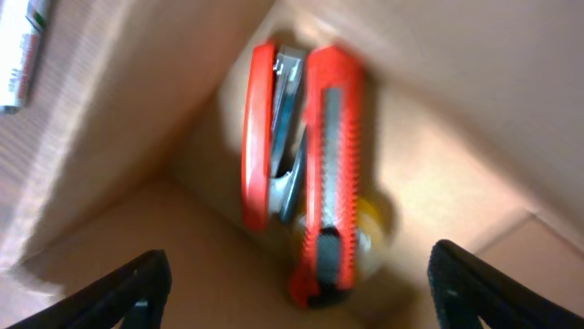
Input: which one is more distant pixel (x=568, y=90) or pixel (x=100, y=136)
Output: Pixel (x=568, y=90)
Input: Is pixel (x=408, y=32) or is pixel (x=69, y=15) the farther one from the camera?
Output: Pixel (x=69, y=15)
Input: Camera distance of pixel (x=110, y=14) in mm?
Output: 168 mm
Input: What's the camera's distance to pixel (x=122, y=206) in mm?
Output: 154 mm
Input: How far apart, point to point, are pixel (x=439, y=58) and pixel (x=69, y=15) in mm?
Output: 210 mm
